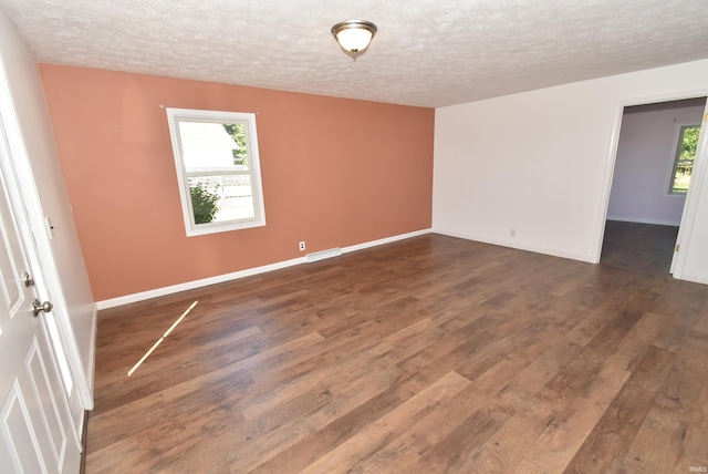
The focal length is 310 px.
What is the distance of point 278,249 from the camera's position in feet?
14.3

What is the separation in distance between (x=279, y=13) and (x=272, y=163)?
2.22 m

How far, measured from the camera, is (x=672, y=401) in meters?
1.87

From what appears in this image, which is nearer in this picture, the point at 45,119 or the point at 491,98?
the point at 45,119

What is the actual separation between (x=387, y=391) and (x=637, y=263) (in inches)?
171

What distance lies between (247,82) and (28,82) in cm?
191

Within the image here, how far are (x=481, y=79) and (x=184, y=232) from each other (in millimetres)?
4014

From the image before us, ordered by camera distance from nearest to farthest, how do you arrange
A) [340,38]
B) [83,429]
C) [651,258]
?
[83,429], [340,38], [651,258]

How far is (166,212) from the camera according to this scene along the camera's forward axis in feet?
11.4

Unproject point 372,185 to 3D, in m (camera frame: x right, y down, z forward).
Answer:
(0.31, -0.87, 5.23)

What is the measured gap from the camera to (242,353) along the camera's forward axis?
2471 millimetres

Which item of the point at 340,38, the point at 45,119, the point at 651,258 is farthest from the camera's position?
the point at 651,258

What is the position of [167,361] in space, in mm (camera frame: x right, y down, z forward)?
(-1448, 967, 2391)

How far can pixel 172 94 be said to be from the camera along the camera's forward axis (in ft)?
10.9

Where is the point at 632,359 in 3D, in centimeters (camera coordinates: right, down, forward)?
(205, 90, 227)

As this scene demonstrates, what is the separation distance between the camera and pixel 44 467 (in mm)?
1146

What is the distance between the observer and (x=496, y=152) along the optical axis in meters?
5.10

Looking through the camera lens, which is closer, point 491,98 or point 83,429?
point 83,429

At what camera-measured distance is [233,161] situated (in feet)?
12.8

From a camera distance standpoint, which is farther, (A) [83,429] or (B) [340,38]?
(B) [340,38]

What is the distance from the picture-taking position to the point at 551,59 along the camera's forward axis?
308cm

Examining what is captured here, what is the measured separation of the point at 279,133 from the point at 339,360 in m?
3.03

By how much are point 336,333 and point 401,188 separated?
3555mm
